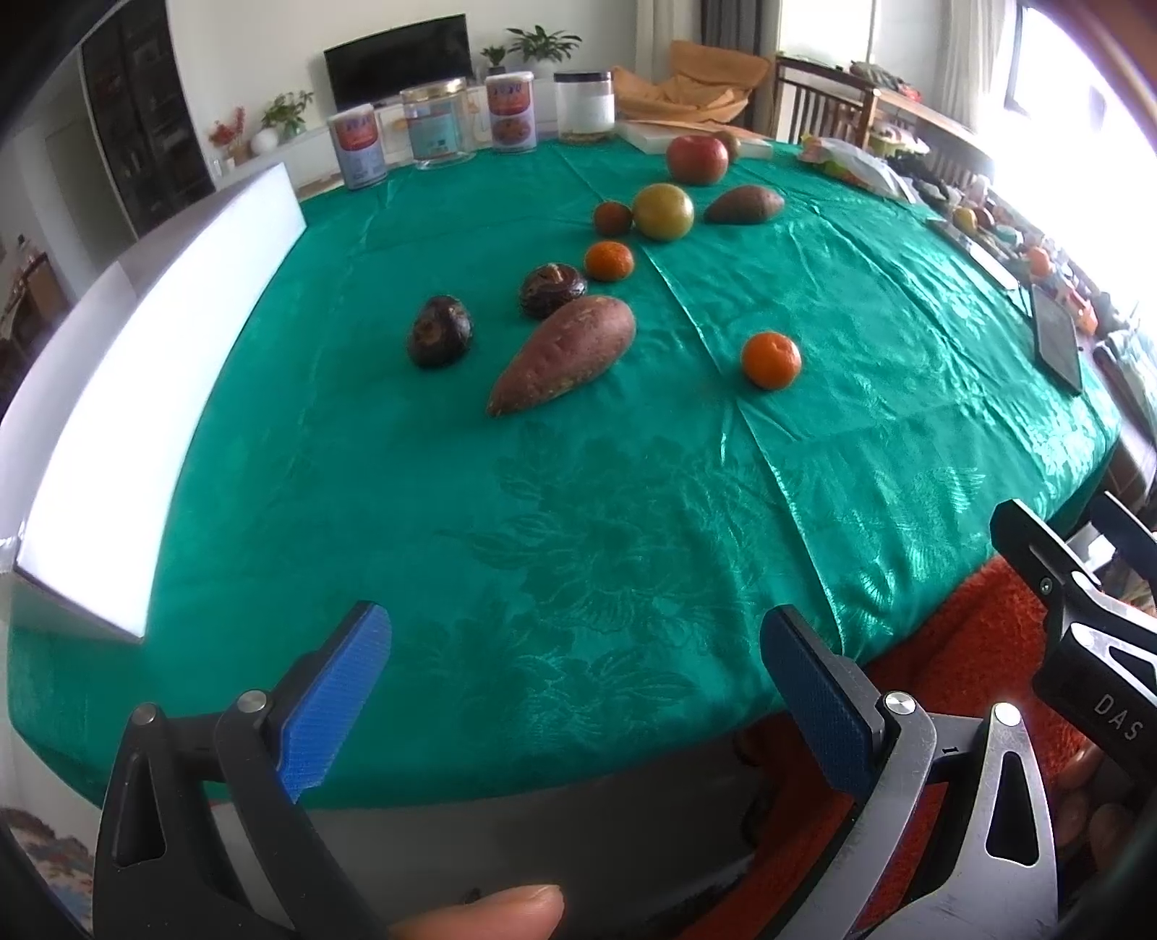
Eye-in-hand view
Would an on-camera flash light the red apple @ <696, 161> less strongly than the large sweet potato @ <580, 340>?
Yes.
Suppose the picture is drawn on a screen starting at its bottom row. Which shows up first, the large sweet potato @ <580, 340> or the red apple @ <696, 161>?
The large sweet potato.
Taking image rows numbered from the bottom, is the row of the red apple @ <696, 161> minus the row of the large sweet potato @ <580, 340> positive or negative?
Positive.
